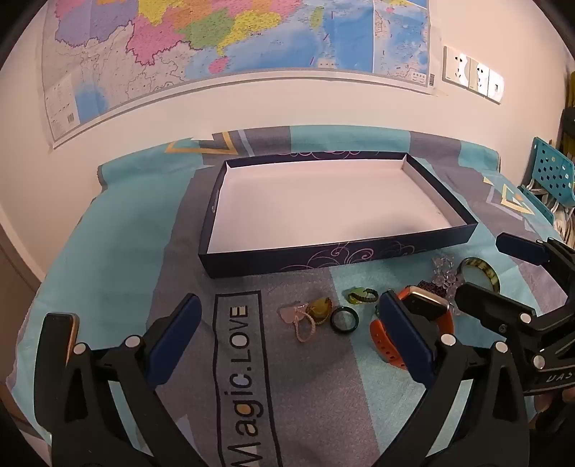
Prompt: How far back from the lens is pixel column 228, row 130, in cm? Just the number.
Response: 37.4

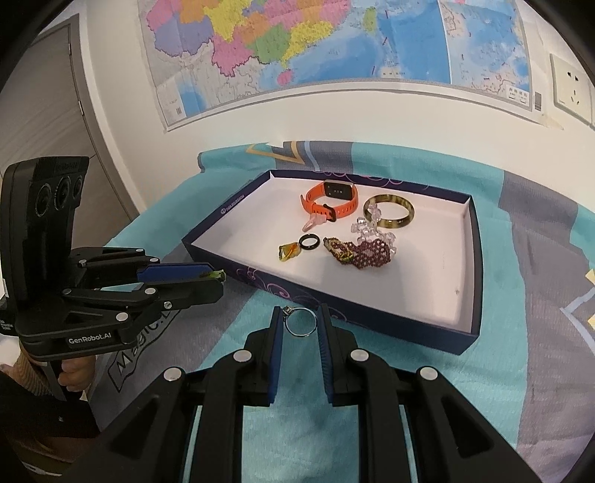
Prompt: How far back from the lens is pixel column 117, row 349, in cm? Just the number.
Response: 8.4

